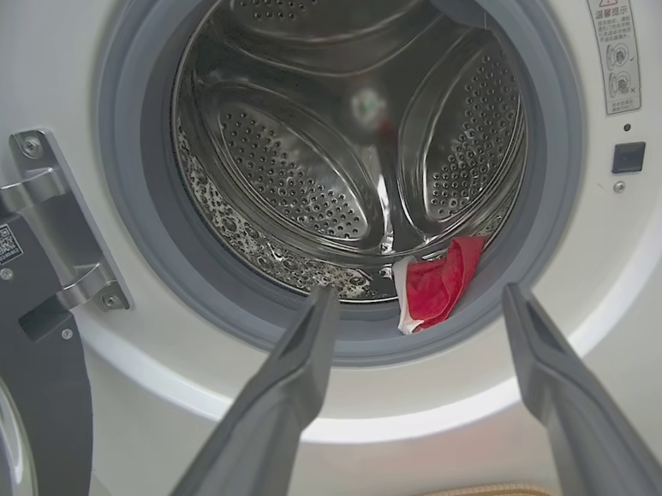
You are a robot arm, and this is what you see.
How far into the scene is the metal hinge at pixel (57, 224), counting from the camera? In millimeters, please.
323

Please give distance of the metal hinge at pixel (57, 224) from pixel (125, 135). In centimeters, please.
8.5

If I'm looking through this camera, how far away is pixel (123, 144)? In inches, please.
11.7

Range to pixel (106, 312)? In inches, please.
14.0

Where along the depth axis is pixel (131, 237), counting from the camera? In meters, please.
0.320

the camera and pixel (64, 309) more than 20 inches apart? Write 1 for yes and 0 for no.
0

